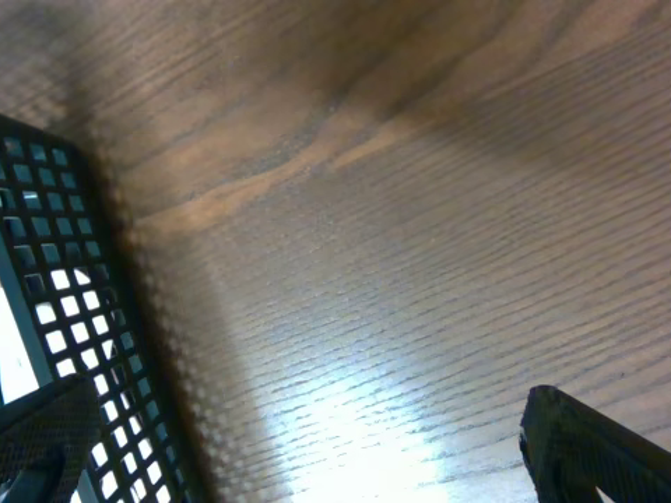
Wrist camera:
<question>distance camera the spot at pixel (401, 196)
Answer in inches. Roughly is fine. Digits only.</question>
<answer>8</answer>
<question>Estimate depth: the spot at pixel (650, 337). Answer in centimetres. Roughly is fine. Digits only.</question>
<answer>20</answer>
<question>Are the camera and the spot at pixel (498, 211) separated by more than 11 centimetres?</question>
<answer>Yes.</answer>
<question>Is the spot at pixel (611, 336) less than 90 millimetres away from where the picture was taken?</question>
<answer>No.</answer>
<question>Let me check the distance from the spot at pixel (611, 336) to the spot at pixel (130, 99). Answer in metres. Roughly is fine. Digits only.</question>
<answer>0.26</answer>
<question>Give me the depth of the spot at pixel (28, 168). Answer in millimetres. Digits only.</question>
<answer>188</answer>
